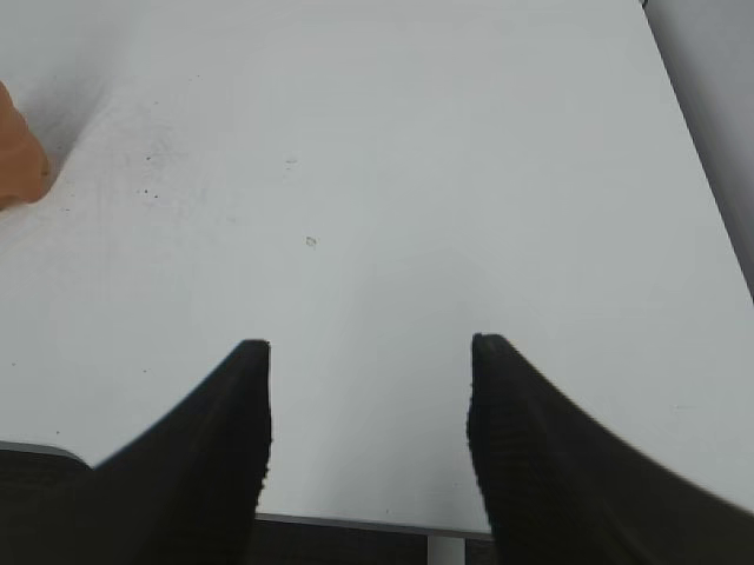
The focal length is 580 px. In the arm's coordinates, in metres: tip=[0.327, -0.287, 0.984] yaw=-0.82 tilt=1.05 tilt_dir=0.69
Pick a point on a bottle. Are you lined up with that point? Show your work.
Bottle: at (18, 153)
Where the gripper would land if lowered straight down: (326, 560)
Gap right in the picture ≈ -0.221 m
Gap up in the picture ≈ 0.253 m
Picture right, in the arm's axes = (cos(yaw), sin(yaw)) = (cos(-0.82), sin(-0.82)) = (0.682, -0.731)
Picture up, in the arm's axes = (-sin(yaw), cos(yaw)) = (0.731, 0.682)
Move = gap right · picture right + gap up · picture up = -0.221 · (0.682, -0.731) + 0.253 · (0.731, 0.682) = (0.034, 0.334) m
Target = tip + move = (0.327, -0.287) + (0.034, 0.334) = (0.361, 0.047) m
Distance to move = √(0.034² + 0.334²) = 0.336 m
Lined up (within 0.02 m)? 0.336 ≥ 0.02, so no
